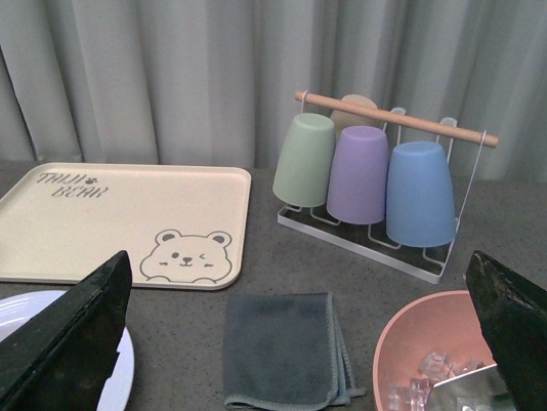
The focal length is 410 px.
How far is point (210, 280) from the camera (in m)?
0.501
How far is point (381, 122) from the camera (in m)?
0.539
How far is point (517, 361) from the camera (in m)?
0.084
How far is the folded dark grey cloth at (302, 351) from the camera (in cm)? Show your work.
Actual size: about 12.3 cm
Edges: (223, 353), (346, 351)
Size in pixels = sqrt((346 - 223)^2 + (353 - 351)^2) = 123 px
Distance from the camera = focal length * actual size / size in pixels = 410 * 12.3 / 123 = 41.0 cm
